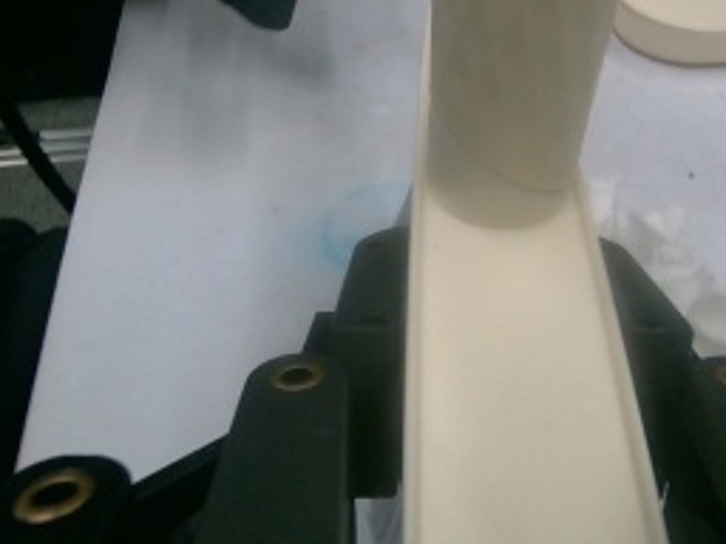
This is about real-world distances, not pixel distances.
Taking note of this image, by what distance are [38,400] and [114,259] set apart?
5.0 cm

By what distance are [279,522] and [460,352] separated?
0.03 metres

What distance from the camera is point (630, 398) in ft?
0.23

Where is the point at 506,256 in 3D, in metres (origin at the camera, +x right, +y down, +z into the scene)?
(0.021, -0.002, 0.089)

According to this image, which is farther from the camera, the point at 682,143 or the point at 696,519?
the point at 682,143

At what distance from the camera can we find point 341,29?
29.4 centimetres

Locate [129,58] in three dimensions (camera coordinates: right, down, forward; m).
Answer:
(-0.101, -0.094, 0.282)

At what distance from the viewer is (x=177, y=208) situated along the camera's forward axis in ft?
0.72

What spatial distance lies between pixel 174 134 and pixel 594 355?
0.678 feet

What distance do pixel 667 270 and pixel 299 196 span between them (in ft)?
0.41

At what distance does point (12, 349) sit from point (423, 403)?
0.23 metres

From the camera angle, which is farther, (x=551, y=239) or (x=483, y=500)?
(x=551, y=239)

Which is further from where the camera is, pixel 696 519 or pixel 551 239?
pixel 551 239

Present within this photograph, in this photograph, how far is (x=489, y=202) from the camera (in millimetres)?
95

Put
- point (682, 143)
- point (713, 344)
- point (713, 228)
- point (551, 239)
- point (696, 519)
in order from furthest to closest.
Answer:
point (682, 143)
point (713, 228)
point (713, 344)
point (551, 239)
point (696, 519)

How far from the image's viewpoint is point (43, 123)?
1.37 meters

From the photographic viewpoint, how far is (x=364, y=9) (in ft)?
1.00

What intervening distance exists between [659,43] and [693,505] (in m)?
0.26

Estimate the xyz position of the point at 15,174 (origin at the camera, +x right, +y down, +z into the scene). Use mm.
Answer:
(-658, -188, 1257)

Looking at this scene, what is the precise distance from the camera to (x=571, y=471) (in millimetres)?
66

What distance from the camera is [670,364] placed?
0.250 feet

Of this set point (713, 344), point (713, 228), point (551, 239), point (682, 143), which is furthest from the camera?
point (682, 143)

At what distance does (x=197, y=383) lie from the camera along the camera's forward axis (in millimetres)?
173
